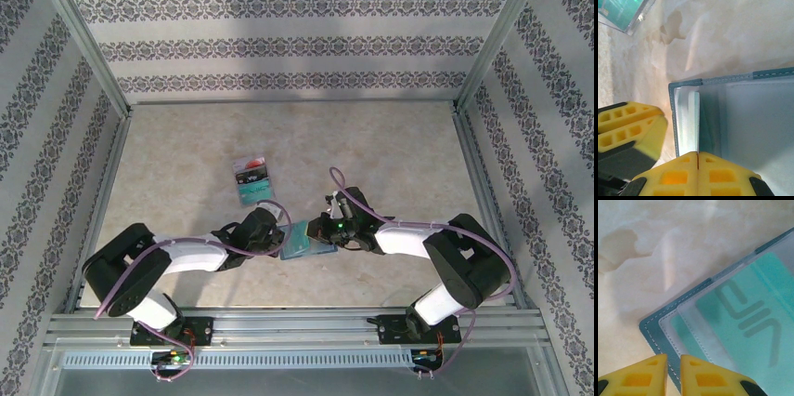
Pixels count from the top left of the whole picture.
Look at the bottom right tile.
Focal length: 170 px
For alignment with the card seen at column 741, row 325, is a left correction of the hand required? Reply YES or NO.
NO
What's the remaining forward stroke to the card seen at column 741, row 325? Measure in meters. Reply in plain English.
Looking down the gripper's axis, the fingertips are behind the card seen at column 741, row 325 by 0.029 meters.
